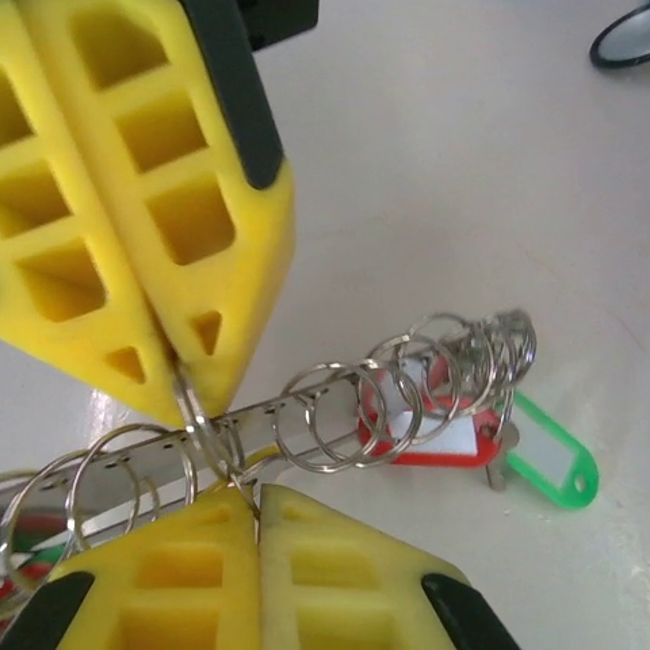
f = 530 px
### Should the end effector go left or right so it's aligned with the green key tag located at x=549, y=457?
My answer: right.

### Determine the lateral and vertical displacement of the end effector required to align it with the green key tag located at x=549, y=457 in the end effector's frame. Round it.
Shift 0.09 meters right and 0.03 meters down.

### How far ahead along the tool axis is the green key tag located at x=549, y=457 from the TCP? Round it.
0.05 meters from the fingertips.

